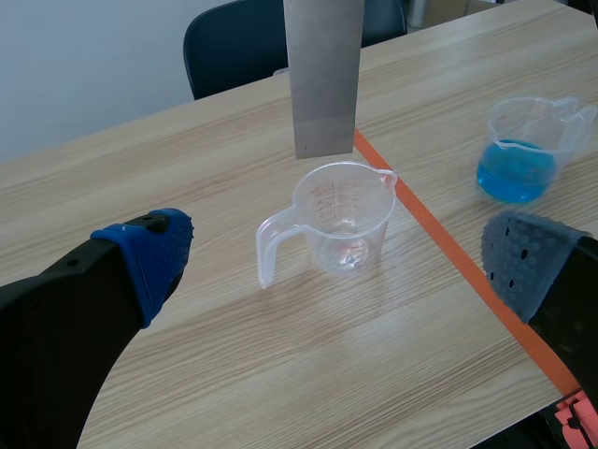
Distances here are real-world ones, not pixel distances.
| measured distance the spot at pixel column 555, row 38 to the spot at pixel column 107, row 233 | 80.4 centimeters |
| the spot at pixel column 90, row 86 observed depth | 89.8 centimeters |
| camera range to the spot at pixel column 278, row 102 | 59.4 centimeters |
